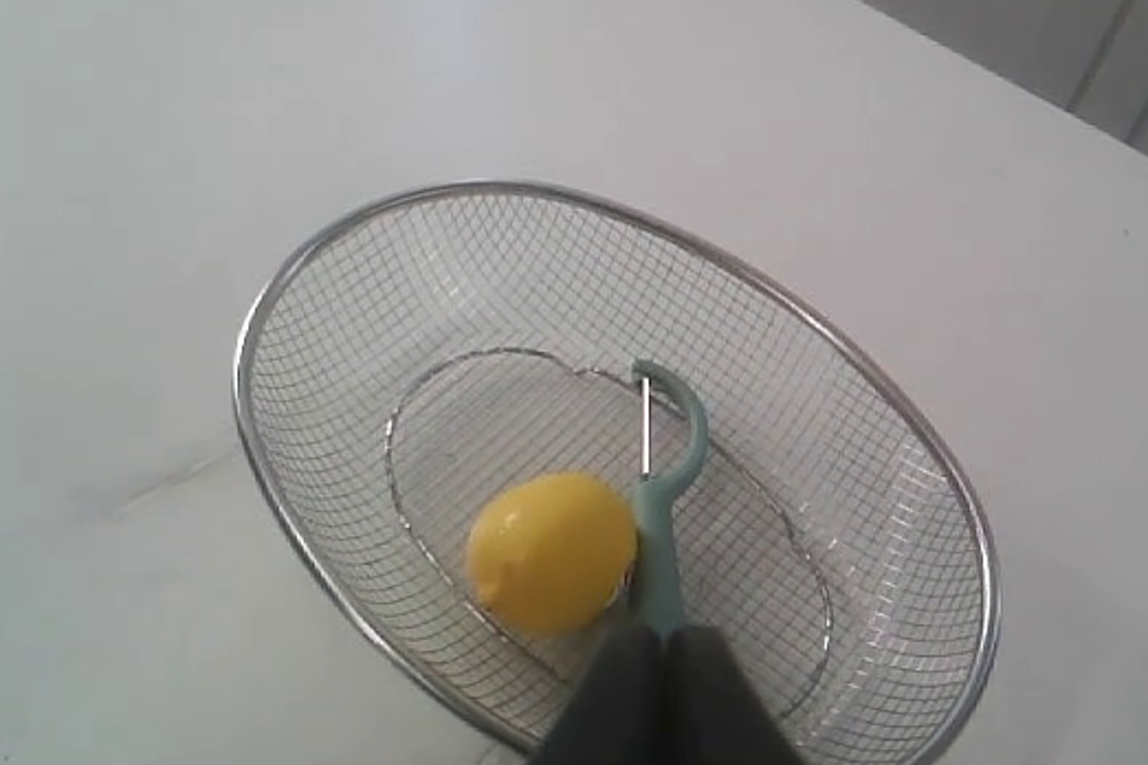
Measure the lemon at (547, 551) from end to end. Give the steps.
Physical size ≈ 6.3 cm
Opposite edges: (498, 618), (600, 482)
Size in pixels = sqrt((600 - 498)^2 + (618 - 482)^2) = 170 px
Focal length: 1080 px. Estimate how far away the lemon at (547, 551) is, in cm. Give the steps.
Distance = focal length * physical size / size in pixels = 1080 * 6.3 / 170 = 40.0 cm
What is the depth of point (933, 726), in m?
0.39
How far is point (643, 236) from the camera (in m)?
0.48
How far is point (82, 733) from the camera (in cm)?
39.1
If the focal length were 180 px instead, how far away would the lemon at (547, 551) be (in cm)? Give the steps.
Distance = focal length * physical size / size in pixels = 180 * 6.3 / 170 = 6.7 cm
